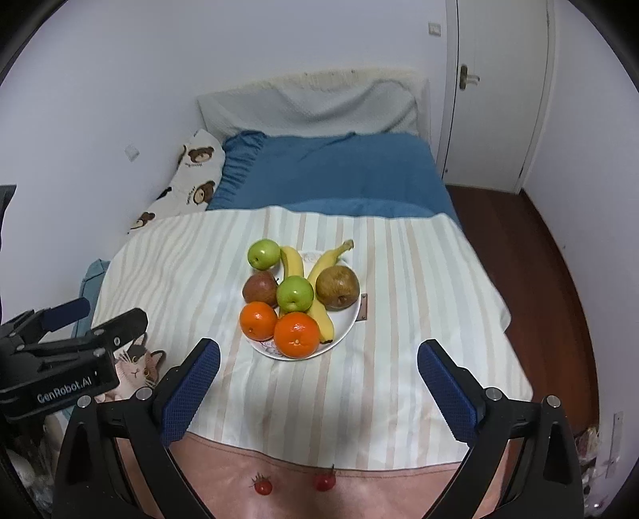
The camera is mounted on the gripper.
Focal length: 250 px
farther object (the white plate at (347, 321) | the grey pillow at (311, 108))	grey pillow
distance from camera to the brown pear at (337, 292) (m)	0.348
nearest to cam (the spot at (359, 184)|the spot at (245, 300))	spot at (245, 300)
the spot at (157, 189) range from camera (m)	1.124
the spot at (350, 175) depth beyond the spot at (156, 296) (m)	0.669
